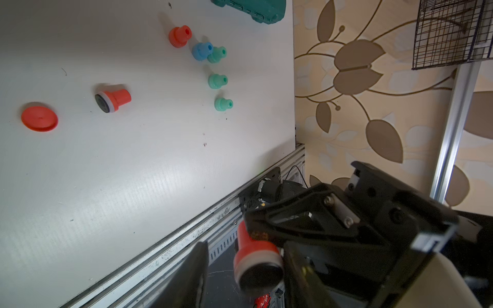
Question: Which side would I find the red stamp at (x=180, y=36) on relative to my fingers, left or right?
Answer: Left.

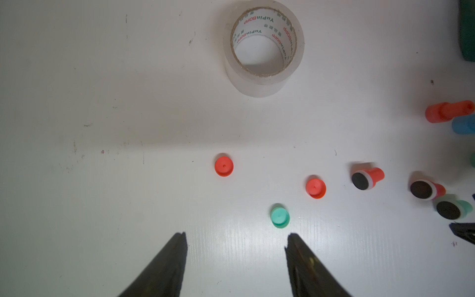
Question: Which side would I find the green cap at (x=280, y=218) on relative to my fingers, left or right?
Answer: Right.

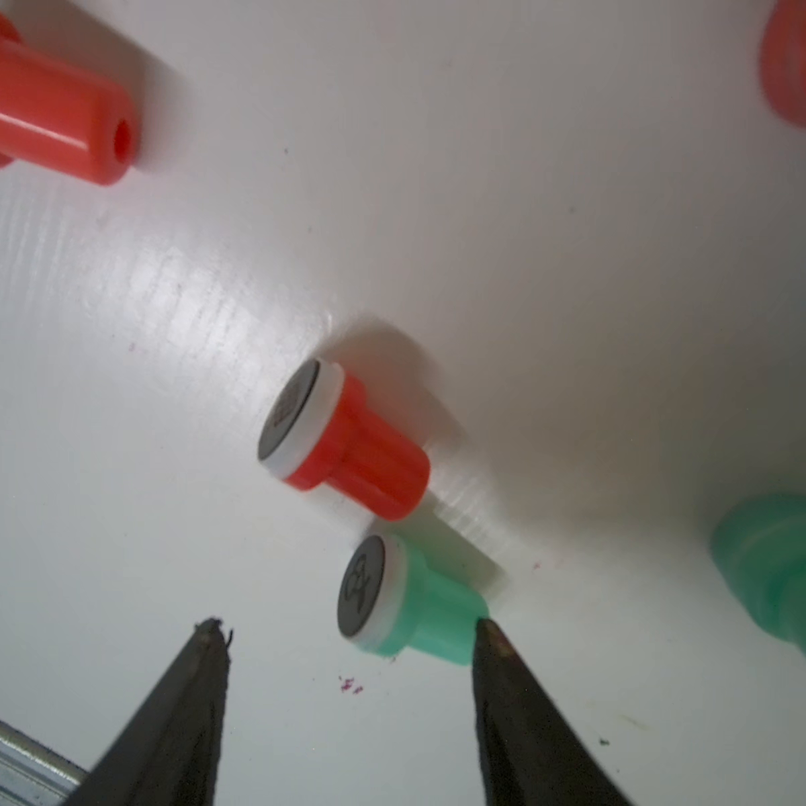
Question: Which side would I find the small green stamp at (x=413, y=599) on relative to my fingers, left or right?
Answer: Right.

